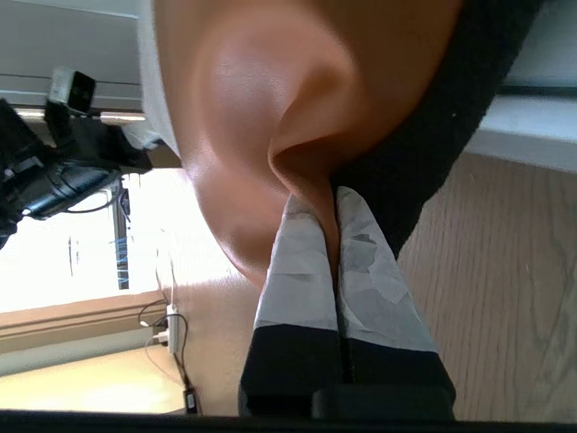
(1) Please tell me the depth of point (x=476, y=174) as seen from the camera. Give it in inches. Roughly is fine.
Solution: 11 in
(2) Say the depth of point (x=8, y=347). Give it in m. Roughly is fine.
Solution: 1.38 m
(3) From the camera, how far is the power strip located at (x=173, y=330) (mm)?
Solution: 1476 mm
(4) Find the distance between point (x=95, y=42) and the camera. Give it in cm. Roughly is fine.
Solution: 53 cm
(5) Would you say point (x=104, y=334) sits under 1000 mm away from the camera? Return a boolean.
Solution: False
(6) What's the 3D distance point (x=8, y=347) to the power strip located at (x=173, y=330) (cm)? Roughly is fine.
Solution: 58 cm
